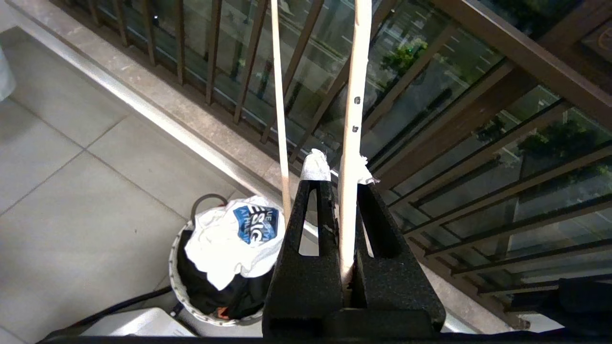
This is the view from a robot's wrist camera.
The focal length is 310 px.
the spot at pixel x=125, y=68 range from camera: 1197 millimeters.
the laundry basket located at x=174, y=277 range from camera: 918 millimeters.
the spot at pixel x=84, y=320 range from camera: 1051 millimeters.
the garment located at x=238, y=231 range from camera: 889 millimeters.
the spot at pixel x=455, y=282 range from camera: 1213 millimeters.
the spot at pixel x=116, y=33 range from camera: 1186 millimeters.
